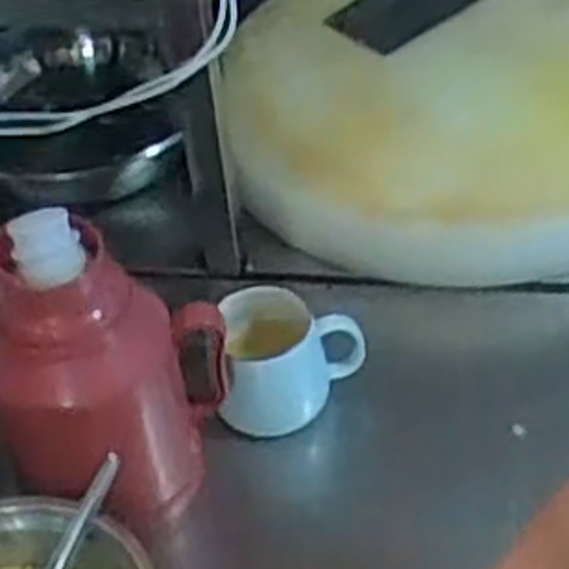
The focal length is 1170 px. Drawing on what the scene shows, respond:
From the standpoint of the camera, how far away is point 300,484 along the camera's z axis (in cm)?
87.7

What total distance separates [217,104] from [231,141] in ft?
0.13

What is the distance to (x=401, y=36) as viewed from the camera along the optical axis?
3.879 feet

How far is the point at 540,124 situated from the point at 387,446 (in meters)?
0.34

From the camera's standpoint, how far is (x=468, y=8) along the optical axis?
1213 millimetres

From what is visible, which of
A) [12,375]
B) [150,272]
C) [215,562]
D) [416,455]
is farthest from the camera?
[150,272]

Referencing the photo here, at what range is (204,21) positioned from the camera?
954 mm

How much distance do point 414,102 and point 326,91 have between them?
0.298ft

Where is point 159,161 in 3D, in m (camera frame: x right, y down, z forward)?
(-0.115, -0.112, 1.090)

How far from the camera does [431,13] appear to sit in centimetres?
121.3

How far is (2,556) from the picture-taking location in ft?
2.61

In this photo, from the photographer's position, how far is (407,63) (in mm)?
1140

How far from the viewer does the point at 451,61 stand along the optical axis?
1.15m

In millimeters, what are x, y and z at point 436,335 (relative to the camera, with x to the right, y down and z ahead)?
(127, 42, 975)

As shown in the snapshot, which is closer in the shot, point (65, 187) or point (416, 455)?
point (416, 455)

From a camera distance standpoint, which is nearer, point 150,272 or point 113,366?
point 113,366

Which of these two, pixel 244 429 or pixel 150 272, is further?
pixel 150 272

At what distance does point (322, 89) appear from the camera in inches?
44.80

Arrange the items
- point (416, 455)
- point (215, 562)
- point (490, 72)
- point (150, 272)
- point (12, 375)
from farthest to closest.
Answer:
point (490, 72) > point (150, 272) > point (416, 455) > point (215, 562) > point (12, 375)

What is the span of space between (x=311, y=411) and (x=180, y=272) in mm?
197

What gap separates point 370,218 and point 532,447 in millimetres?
239

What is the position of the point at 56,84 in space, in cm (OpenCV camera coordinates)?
(-23.5, -20.5, 122.6)

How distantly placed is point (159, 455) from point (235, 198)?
1.042ft
